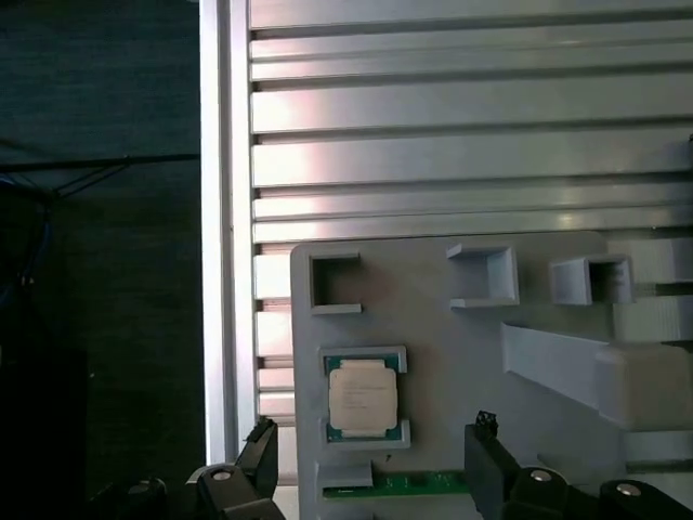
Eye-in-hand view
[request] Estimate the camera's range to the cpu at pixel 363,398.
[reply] The camera is 27.3 centimeters from the cpu at pixel 363,398.
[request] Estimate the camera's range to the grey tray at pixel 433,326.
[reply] The camera is 29.1 centimeters from the grey tray at pixel 433,326.
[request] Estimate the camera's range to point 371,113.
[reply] The camera is 30.8 centimeters from point 371,113.
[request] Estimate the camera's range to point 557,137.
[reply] The camera is 30.3 centimeters from point 557,137.
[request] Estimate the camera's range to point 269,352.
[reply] The camera is 29.9 centimeters from point 269,352.
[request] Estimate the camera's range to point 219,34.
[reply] The camera is 31.4 centimeters from point 219,34.
